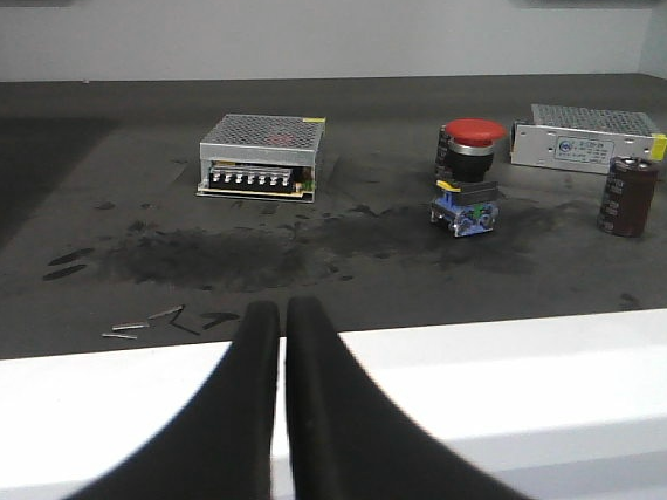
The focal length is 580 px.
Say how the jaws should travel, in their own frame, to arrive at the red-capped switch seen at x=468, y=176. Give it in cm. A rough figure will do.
It's 13 centimeters to the right, 6 centimeters down and 27 centimeters forward.
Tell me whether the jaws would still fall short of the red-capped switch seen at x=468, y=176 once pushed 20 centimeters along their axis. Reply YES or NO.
YES.
